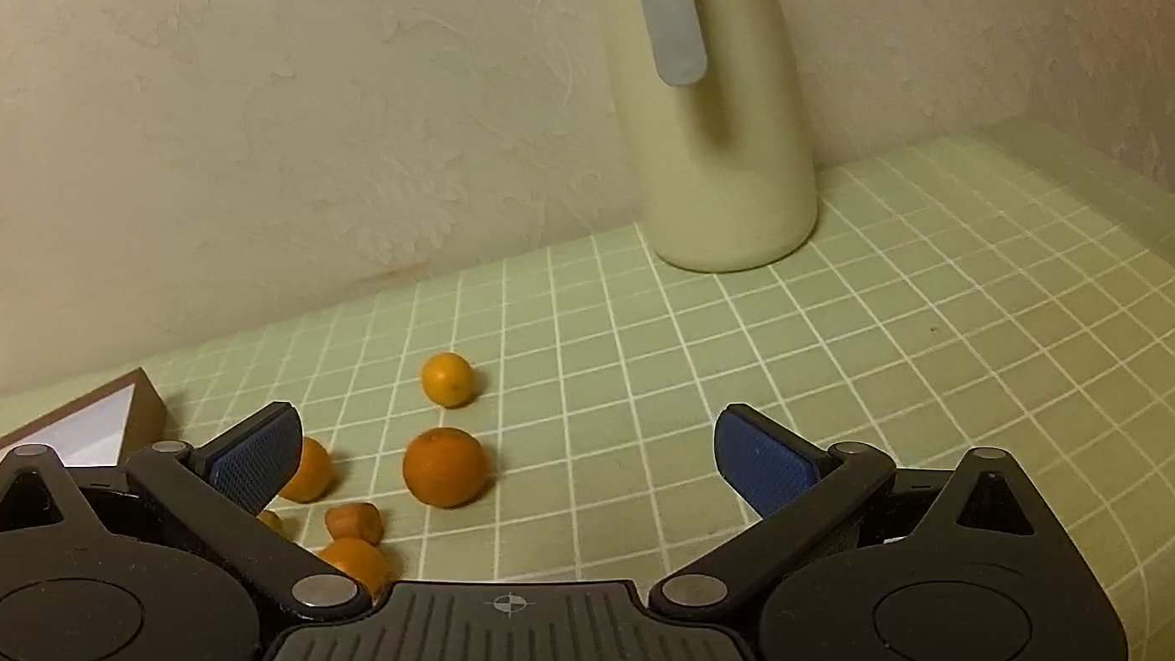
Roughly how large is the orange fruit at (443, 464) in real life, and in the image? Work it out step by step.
Actual span ≈ 4.0 cm
Edges: (427, 431), (463, 503)
Span in the image = √((463 - 427)² + (503 - 431)²) = 80 px
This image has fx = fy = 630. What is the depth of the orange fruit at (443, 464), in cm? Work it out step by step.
Depth = focal length × actual span / span in the image = 630 × 4.0 / 80 = 31.5 cm
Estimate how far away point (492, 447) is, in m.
0.337
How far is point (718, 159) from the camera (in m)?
0.371
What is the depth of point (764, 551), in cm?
6.3
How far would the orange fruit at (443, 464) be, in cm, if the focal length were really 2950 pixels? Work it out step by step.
Depth = focal length × actual span / span in the image = 2950 × 4.0 / 80 = 147.5 cm
